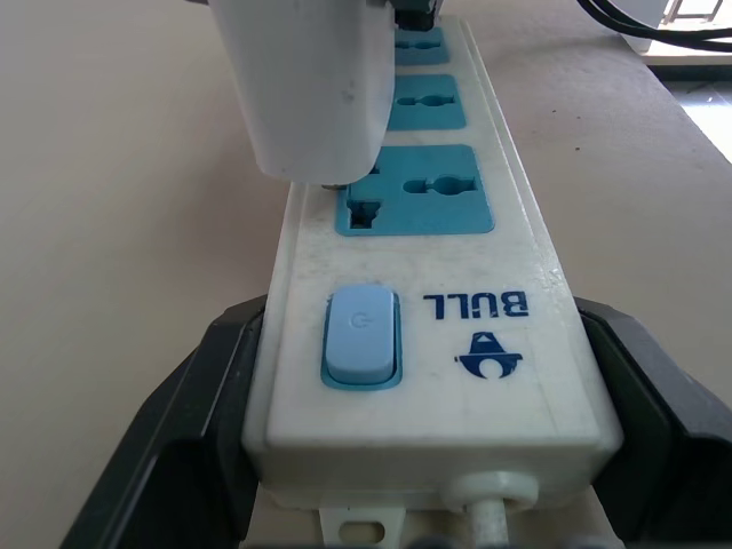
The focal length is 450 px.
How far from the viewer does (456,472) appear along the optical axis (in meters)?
0.07

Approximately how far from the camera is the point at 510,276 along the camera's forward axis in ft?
0.27

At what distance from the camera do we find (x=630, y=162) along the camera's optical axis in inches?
6.19

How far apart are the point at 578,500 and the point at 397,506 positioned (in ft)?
0.12

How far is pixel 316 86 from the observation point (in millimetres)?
69

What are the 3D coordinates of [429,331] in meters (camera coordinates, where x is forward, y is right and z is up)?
(0.076, 0.011, -0.009)

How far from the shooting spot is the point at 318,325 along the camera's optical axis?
0.08m

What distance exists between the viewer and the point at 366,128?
78 mm

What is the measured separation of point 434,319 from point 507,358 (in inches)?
0.53

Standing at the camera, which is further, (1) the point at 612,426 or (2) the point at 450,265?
(2) the point at 450,265

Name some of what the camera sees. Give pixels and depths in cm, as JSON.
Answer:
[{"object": "charger", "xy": [307, 86], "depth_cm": 6.9}, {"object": "pale blue switch", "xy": [363, 336], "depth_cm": 7.2}]

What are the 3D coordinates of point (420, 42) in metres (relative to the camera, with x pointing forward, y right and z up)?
(0.159, 0.019, 0.083)

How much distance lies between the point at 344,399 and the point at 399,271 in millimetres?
28

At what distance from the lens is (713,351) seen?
4.12 inches

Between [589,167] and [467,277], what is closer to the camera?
[467,277]

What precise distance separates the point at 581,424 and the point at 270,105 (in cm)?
6.7

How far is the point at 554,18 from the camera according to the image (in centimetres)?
24.5

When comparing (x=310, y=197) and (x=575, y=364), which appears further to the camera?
(x=310, y=197)
